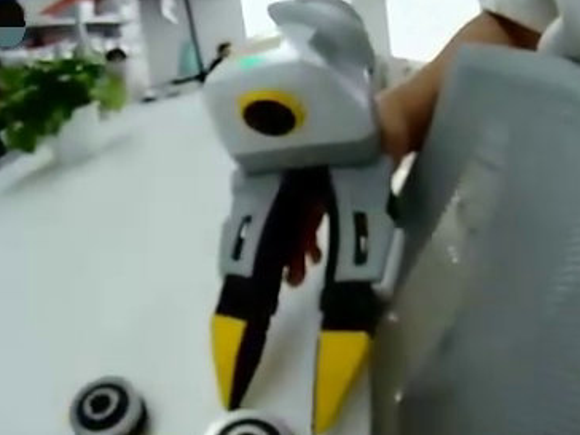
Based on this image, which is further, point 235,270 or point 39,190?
point 39,190

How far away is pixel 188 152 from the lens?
1.995ft

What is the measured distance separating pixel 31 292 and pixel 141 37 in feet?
15.507

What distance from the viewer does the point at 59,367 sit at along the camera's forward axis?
17.1 cm

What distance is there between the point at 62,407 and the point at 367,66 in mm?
252

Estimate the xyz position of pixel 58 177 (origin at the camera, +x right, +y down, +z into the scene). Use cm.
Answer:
(-48.3, -11.0, 60.3)

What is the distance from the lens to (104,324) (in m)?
0.210

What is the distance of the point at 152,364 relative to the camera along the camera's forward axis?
179 millimetres

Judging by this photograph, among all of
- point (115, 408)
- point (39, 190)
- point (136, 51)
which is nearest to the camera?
point (115, 408)

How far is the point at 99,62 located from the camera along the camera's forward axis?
0.658m

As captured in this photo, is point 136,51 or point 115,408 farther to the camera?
point 136,51

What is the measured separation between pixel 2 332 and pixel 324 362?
26.4 cm

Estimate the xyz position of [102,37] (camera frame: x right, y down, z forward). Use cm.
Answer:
(-196.2, -224.0, 312.9)

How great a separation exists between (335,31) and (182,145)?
0.581 m

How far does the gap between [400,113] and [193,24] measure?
81.21 inches

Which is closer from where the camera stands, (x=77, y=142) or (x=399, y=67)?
(x=77, y=142)

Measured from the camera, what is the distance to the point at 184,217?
358 millimetres

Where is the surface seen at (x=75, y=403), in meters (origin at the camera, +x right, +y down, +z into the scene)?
(-0.108, 0.094, 0.129)

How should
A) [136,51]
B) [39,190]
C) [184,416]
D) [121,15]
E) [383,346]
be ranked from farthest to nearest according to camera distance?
1. [136,51]
2. [121,15]
3. [39,190]
4. [383,346]
5. [184,416]

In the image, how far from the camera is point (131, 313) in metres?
0.221

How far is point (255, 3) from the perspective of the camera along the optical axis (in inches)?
173.13

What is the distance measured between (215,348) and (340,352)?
0.062m

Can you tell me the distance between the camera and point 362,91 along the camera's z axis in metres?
0.148
